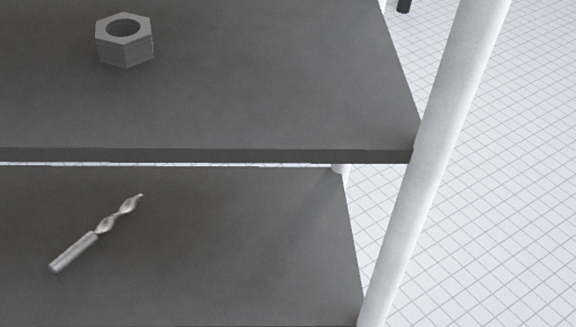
**Of the nut seen at 124,47 and the point at 154,272, which has the smaller depth? Reply in plain English.**
That's the nut seen at 124,47.

**Of the point at 360,207 and the point at 295,185, which has the smaller depth? Reply in plain English.**
That's the point at 295,185.

**Of the point at 480,24 and the point at 153,273, which has the smaller depth? Reply in plain English.**
That's the point at 480,24.

**Of the point at 136,150 and the point at 301,207, which has the smaller depth? Reply in plain English.**
That's the point at 136,150.

